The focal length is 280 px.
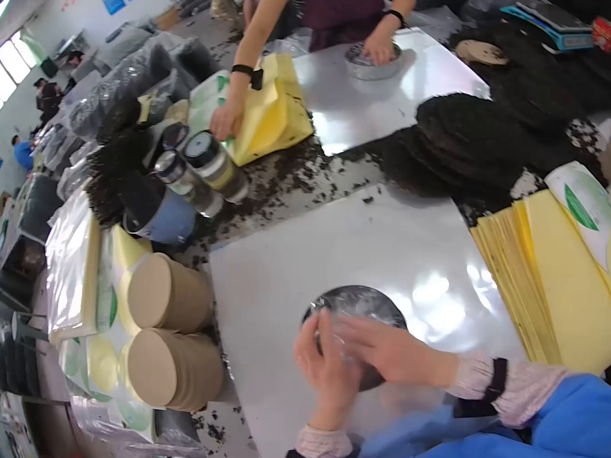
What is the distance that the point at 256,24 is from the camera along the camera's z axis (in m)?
0.661

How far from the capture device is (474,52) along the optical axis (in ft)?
2.079

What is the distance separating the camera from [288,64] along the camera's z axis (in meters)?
0.822

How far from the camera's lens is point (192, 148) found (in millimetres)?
503

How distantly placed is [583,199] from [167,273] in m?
0.836

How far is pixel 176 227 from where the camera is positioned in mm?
620

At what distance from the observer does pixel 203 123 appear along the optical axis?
715mm

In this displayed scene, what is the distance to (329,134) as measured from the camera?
4.246 ft

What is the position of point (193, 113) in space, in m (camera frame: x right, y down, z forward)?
(-0.386, -0.372, 0.806)

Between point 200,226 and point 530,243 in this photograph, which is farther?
point 200,226

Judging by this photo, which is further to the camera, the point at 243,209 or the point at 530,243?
the point at 243,209

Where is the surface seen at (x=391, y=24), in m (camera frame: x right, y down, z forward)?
(0.236, -0.655, 0.670)

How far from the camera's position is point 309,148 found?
653mm

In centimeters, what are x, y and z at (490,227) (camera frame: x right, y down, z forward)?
(32.0, -0.3, 40.5)

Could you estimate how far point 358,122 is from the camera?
1.197 meters

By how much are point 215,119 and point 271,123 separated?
0.580 ft

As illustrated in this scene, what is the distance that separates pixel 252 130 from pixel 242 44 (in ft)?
1.037

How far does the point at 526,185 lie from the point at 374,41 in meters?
0.612

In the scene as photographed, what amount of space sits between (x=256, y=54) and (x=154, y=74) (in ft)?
2.225

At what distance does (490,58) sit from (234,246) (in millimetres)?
925
